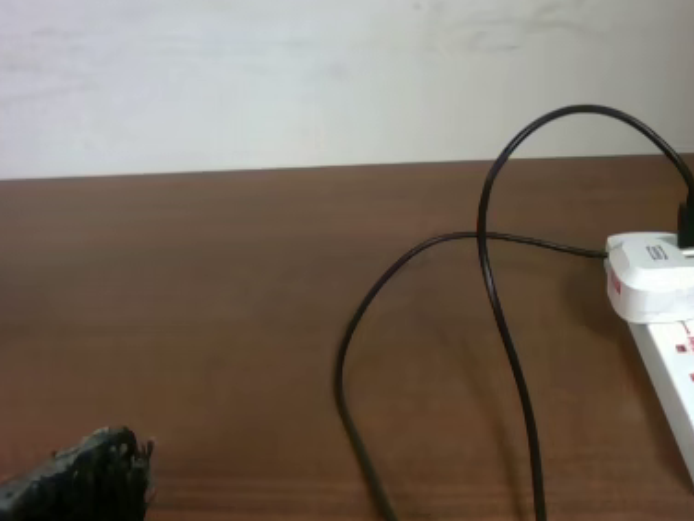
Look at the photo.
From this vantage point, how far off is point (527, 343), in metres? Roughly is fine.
0.36 m.
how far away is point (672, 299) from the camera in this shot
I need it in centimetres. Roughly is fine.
31 cm.
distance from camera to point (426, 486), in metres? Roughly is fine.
0.29 m.
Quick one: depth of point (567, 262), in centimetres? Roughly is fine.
43 cm.
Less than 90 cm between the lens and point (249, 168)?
Yes.
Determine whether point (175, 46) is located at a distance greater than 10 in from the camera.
Yes.
